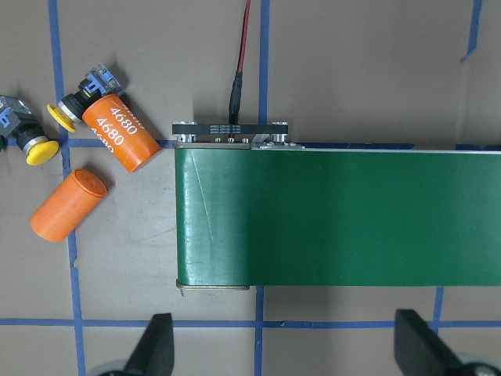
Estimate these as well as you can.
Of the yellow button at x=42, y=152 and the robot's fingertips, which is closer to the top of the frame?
the yellow button at x=42, y=152
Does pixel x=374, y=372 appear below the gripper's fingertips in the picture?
yes
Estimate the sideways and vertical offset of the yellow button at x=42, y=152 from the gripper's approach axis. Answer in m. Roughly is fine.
left: 0.25 meters / up: 0.07 meters
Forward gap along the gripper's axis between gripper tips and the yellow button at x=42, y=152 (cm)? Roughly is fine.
25 centimeters
